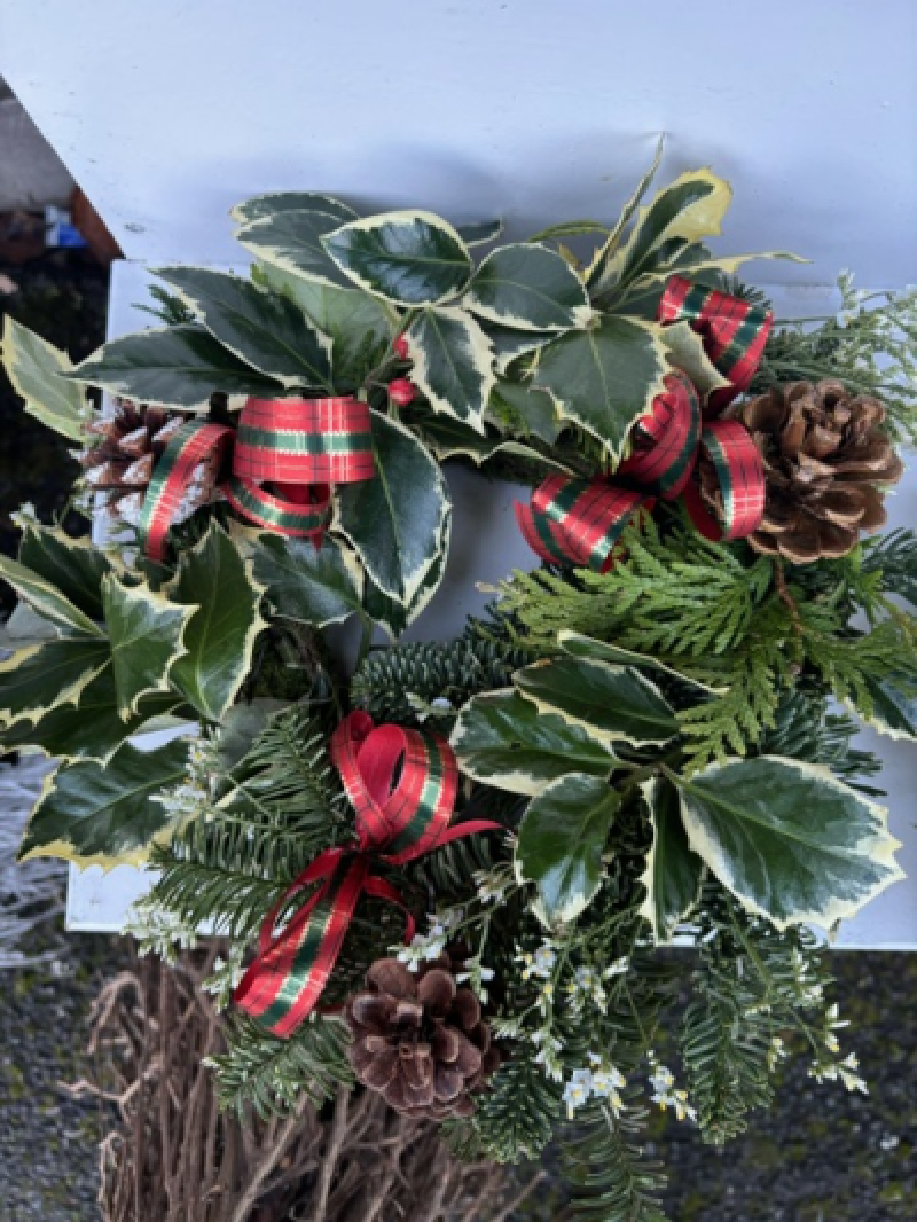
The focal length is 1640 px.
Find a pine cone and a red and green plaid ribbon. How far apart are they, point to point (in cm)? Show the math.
Pine cone: pixel (819, 468), depth ≈ 55.7 cm
Red and green plaid ribbon: pixel (340, 876), depth ≈ 60.4 cm
Gap across the image ≈ 22.1 cm
Depth gap = 60.4 − 55.7 = 4.7 cm
Distance = √(gap across the image² + depth gap²) = √(22.1² + 4.7²) = 22.6 cm
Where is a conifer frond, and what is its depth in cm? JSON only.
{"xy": [280, 1067], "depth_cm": 59.5}
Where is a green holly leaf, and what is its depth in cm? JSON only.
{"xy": [789, 837], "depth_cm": 56.5}
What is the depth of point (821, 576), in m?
0.59
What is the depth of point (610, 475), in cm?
60.5
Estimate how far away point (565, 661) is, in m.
0.59
